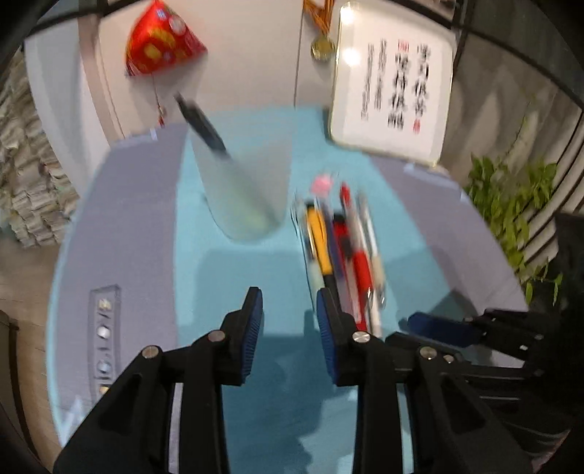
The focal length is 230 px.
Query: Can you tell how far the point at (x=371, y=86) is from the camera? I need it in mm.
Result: 249
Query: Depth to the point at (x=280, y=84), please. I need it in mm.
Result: 490
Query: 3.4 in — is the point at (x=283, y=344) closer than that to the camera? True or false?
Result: false
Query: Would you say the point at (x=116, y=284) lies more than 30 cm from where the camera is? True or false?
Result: false
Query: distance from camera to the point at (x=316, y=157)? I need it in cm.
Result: 27.9
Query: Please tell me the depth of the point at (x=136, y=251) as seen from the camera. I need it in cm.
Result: 18.0
